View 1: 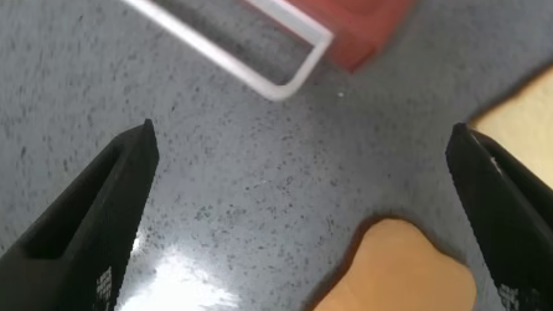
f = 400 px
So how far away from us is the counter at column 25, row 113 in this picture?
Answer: approx. 29.9 centimeters
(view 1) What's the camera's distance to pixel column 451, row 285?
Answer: approx. 28.9 centimeters
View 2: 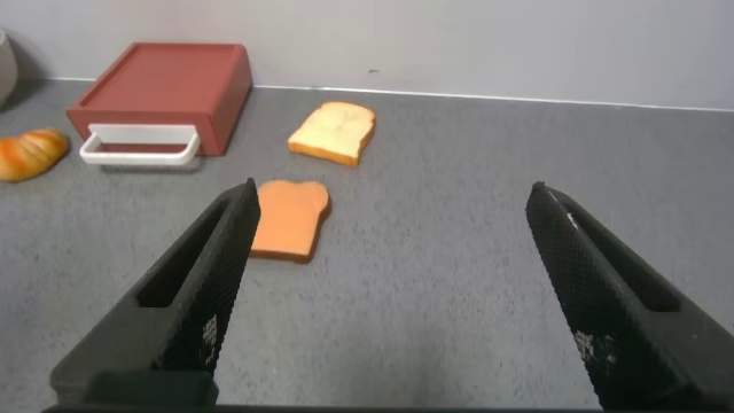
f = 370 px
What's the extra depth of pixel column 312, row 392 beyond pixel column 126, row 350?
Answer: approx. 26.8 centimeters
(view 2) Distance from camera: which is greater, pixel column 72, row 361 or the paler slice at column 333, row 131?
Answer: the paler slice at column 333, row 131
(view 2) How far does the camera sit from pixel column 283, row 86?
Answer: approx. 61.9 centimeters
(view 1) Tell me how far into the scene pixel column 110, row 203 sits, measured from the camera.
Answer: approx. 9.5 centimeters
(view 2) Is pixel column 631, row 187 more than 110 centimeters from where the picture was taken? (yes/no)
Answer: no
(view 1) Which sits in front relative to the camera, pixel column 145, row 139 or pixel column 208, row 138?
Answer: pixel column 145, row 139
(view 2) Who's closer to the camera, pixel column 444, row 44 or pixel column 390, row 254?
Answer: pixel column 390, row 254
